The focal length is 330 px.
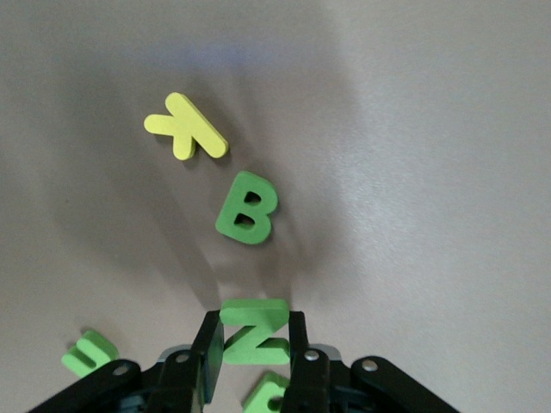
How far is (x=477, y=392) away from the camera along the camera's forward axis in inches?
7.22

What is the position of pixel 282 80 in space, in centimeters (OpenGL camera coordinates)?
(0.2, 5.5, -14.4)

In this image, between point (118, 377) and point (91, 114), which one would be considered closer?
point (118, 377)

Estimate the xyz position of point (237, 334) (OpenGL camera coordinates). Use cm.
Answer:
(-1.9, -5.9, -15.6)

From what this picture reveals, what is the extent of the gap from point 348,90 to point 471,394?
0.178 meters

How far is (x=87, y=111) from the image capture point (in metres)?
0.151

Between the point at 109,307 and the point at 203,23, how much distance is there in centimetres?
14.9

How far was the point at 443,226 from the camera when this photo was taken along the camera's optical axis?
15.9 cm

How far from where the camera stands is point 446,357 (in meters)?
0.178

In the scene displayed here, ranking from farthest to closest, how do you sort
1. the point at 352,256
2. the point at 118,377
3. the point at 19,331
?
1. the point at 19,331
2. the point at 352,256
3. the point at 118,377

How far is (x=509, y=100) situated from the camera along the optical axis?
143 mm

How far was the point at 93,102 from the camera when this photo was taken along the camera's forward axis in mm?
150

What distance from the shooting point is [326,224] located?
161mm

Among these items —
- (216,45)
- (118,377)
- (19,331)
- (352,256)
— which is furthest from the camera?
(19,331)

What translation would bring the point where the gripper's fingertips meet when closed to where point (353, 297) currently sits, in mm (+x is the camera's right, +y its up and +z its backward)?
(50, 14, -7)

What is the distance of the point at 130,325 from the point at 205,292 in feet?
0.158

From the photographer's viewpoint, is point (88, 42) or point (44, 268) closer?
point (88, 42)

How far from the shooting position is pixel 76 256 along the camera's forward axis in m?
0.171

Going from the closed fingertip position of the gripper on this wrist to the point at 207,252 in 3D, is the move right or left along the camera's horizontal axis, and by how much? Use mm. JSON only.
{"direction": "left", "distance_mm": 24}

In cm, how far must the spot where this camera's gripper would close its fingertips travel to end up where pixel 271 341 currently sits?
1.1

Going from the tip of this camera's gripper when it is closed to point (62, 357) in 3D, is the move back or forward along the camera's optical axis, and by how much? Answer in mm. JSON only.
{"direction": "forward", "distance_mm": 25}

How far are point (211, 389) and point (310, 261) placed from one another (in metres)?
0.072

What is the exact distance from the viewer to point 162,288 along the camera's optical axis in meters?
0.174

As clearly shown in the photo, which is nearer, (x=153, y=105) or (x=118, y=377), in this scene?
(x=118, y=377)

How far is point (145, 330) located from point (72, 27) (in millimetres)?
151

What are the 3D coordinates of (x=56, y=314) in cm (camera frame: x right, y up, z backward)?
(-12.1, -5.9, -18.1)
